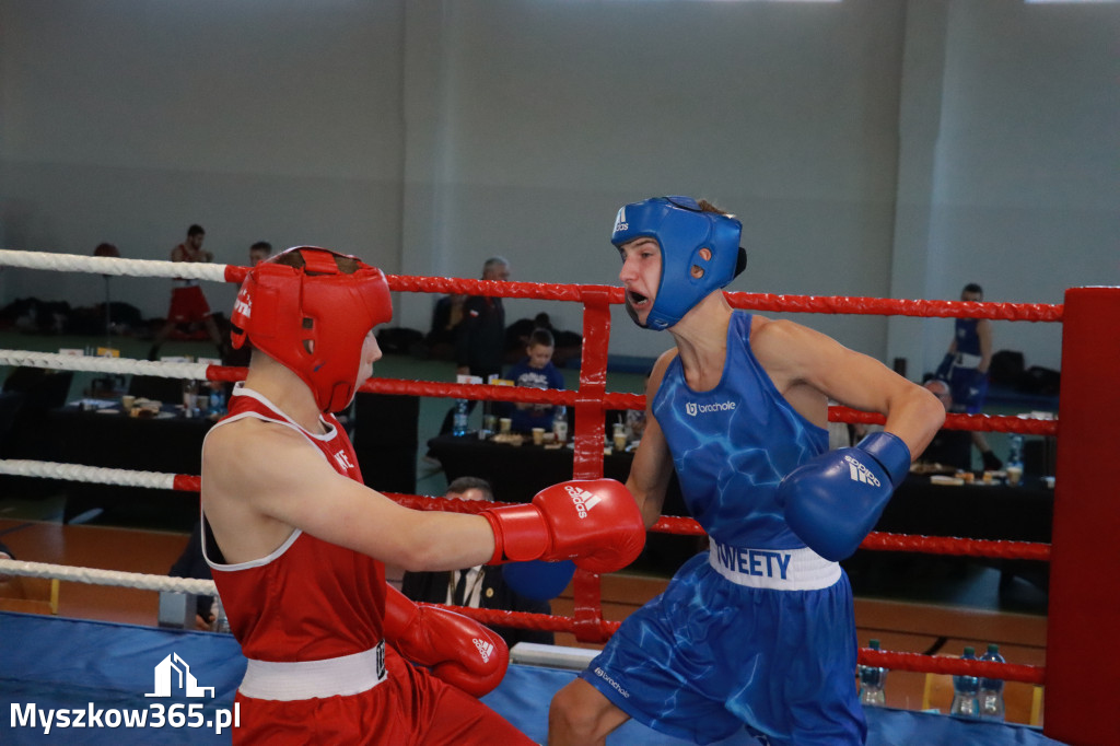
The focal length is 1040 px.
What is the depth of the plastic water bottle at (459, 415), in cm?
660.5
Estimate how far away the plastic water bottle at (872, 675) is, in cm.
368.2
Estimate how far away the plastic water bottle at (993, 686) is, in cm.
349.6
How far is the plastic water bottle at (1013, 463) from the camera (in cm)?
579.1
